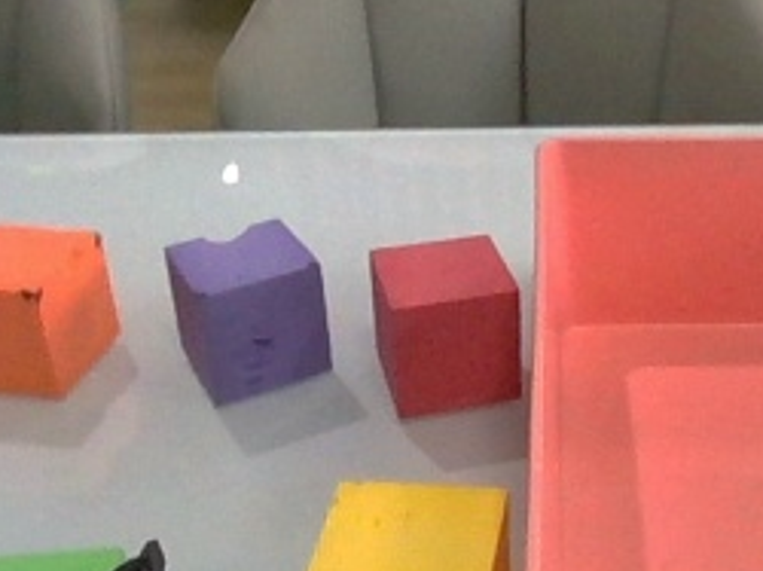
How wide must the gripper open to fit around the purple block at column 251, row 309 in inches?
2.7

